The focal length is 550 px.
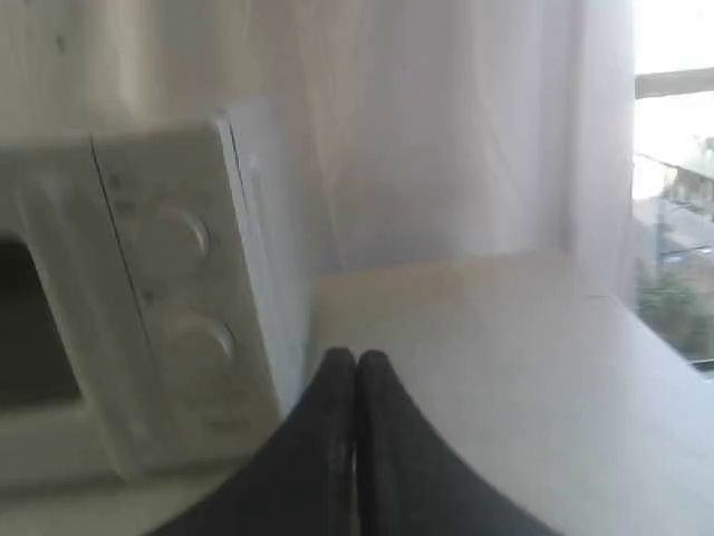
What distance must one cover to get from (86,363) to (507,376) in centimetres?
35.2

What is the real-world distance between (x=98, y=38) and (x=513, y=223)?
0.62 m

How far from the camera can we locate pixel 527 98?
0.75 metres

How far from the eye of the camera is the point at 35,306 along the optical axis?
406mm

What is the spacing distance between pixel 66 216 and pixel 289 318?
0.23m

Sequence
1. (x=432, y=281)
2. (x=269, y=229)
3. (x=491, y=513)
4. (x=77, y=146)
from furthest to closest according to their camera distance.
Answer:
(x=432, y=281) > (x=269, y=229) > (x=77, y=146) > (x=491, y=513)

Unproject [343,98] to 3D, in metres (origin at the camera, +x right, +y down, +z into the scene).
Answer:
(-0.017, -0.200, 0.750)

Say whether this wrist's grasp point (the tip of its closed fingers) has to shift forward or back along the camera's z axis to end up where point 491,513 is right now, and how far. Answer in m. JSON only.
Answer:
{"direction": "back", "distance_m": 0.057}

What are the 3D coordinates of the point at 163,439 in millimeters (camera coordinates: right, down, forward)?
(-150, 151, 432)

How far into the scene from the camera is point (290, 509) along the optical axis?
63mm

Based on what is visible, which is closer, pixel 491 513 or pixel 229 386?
pixel 491 513

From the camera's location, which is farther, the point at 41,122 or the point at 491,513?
the point at 41,122

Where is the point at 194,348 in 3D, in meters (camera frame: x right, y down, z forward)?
(-0.115, 0.074, 0.396)

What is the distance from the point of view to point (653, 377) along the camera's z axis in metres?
0.47

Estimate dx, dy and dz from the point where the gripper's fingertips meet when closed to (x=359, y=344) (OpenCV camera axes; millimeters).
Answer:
(5, 77, 487)

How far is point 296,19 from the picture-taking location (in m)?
0.71

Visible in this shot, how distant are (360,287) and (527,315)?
23.4 cm

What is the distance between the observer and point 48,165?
0.35 meters

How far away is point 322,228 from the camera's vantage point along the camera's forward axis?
0.82m

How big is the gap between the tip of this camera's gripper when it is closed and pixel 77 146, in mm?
303

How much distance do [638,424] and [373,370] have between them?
400 mm

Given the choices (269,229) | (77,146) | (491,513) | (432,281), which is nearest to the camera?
(491,513)

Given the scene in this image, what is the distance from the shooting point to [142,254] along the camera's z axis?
370 mm

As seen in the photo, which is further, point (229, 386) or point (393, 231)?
point (393, 231)

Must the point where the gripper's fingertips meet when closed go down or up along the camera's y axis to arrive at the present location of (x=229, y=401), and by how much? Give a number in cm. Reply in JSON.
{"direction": "down", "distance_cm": 8.6}

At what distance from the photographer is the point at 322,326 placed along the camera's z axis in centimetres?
66.2

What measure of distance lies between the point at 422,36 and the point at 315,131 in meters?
0.19
